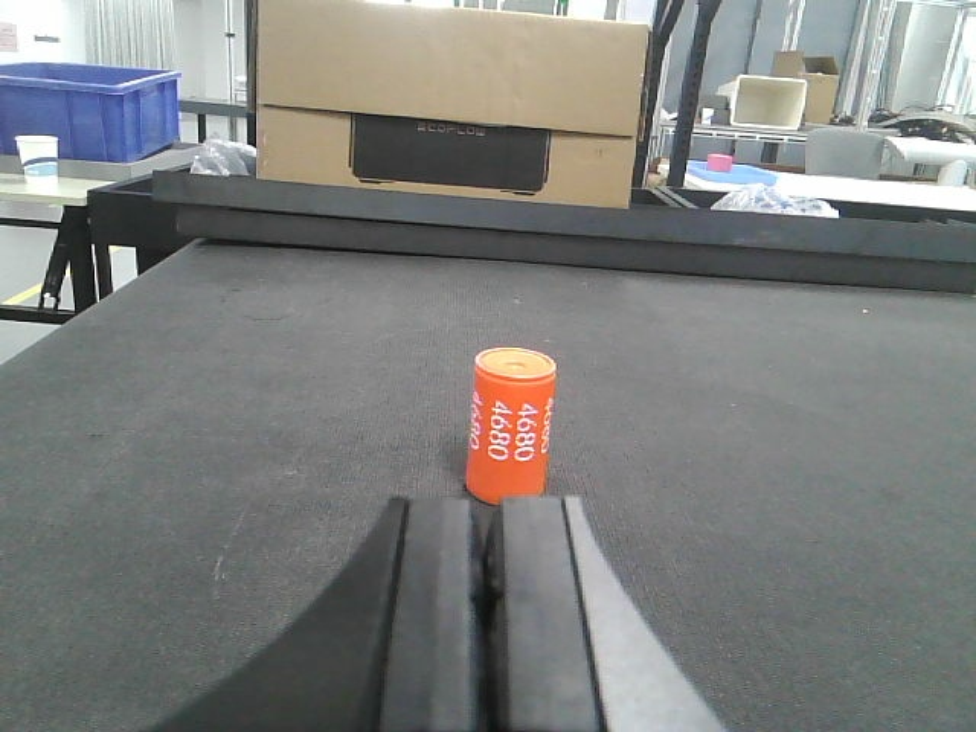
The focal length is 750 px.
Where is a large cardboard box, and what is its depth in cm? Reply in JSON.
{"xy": [450, 101], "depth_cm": 89.4}
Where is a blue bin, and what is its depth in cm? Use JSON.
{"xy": [92, 107], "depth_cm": 142.7}
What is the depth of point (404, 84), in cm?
88.8
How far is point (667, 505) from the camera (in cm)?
43.4
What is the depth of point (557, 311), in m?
0.769
